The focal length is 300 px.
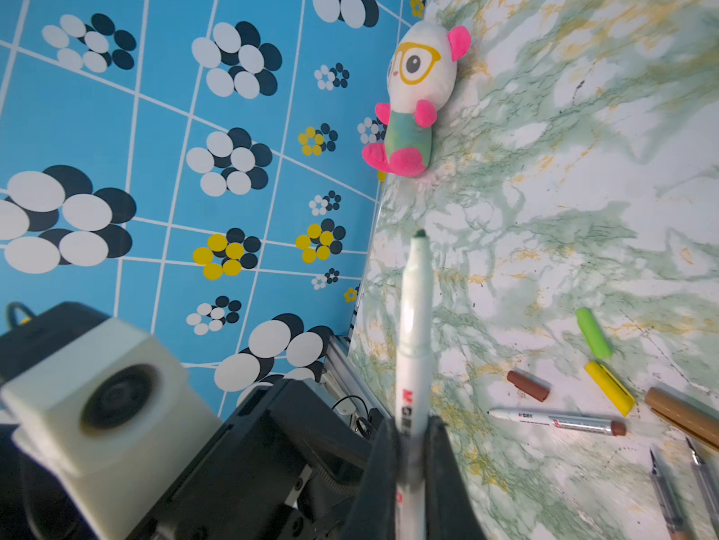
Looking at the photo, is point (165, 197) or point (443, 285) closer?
point (443, 285)

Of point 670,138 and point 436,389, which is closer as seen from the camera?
point 670,138

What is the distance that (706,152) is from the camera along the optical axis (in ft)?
0.581

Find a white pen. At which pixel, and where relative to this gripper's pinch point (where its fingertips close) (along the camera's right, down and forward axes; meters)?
(414,326), offset (0.001, -0.034, -0.017)

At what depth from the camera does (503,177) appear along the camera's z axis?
32.9 cm

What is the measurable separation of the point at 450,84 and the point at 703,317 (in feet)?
1.171

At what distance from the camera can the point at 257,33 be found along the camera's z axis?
1.573 feet

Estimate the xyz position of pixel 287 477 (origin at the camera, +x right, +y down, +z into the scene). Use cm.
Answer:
(-3.5, 10.0, 16.5)

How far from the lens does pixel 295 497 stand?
0.172 m

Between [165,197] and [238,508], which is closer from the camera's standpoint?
[238,508]

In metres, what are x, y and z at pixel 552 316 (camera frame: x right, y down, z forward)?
(0.188, 0.042, 0.267)

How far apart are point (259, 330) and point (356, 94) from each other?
46.0 centimetres

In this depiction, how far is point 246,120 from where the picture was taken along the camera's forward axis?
50.8 cm

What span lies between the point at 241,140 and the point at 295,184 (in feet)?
0.342

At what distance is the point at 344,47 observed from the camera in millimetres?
534

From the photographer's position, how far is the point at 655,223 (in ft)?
0.660

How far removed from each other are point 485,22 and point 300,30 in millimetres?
296

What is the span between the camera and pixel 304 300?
0.644m
